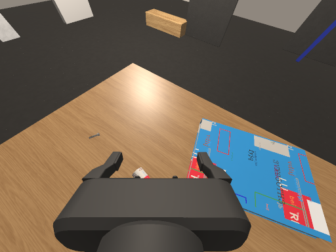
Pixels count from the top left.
direct distance the book at column 264, row 176–the point at column 233, row 115: 0.16 meters
Euclidean distance the point at column 45, row 52 to the point at column 103, row 115: 2.38 meters
the point at column 187, row 22 z-depth: 2.17 meters
distance from camera to the book at column 264, row 176: 0.22 meters
depth at the point at column 103, row 115: 0.29 meters
less depth (the point at column 5, row 75 vs the point at column 45, row 52): the point at column 5, row 75
